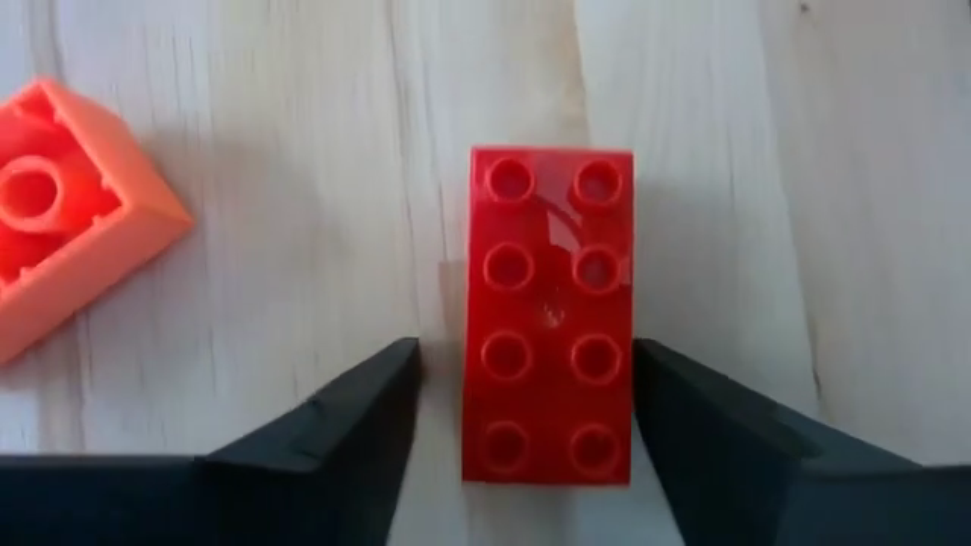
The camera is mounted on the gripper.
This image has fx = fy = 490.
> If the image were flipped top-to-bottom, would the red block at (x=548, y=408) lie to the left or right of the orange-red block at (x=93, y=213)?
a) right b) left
a)
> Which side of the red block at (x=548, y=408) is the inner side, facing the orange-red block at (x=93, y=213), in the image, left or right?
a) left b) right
a)
